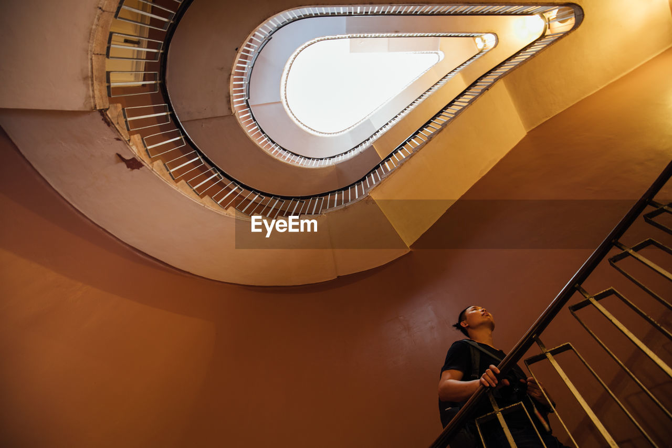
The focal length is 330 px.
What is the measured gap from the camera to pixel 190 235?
4191 mm

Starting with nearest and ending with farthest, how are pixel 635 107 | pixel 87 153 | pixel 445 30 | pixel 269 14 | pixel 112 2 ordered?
pixel 112 2 < pixel 87 153 < pixel 635 107 < pixel 269 14 < pixel 445 30

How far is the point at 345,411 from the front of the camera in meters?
4.34

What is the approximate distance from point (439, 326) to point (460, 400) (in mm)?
2530

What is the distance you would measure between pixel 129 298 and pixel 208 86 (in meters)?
4.06

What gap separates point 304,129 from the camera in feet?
33.1

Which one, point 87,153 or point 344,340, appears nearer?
point 87,153

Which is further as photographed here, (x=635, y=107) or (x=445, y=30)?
(x=445, y=30)

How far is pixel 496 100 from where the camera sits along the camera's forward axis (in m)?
4.41

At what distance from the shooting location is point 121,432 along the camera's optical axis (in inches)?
154

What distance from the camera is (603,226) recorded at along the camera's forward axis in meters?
4.30

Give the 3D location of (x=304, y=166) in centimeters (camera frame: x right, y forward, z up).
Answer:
(-79, 823, 146)

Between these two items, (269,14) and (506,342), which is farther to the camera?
(269,14)

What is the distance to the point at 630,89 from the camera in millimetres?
4047

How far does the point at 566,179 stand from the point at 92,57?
18.0 ft

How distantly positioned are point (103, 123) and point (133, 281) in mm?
2050

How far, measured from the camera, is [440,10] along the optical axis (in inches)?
201

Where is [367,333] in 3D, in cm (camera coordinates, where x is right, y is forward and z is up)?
(46, 477, -161)

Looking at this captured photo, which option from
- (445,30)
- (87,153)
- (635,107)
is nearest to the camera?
(87,153)

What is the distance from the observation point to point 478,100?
4355mm

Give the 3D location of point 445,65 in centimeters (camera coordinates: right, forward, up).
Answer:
(334, 988, 481)

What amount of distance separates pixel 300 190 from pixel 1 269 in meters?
5.80

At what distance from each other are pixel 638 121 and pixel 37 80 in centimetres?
643
